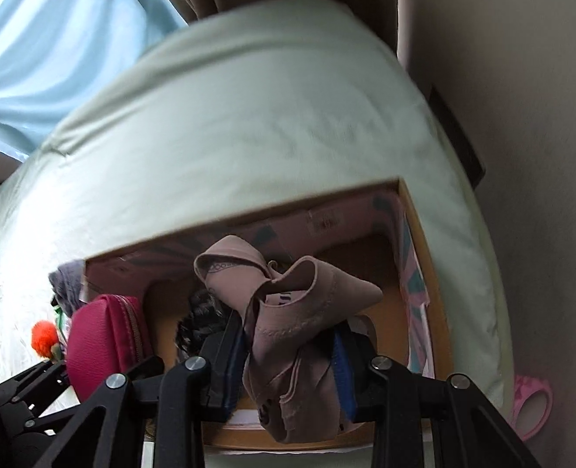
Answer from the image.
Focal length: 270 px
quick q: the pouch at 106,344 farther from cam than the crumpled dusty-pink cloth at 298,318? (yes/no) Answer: Yes.
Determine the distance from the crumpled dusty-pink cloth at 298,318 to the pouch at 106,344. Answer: Looks like 134 mm.
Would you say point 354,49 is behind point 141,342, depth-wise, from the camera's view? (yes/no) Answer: Yes.
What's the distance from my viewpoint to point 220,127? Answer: 298 mm or so.
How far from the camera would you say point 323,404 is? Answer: Somewhere near 89 mm.
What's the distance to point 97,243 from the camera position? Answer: About 304 mm from the camera.
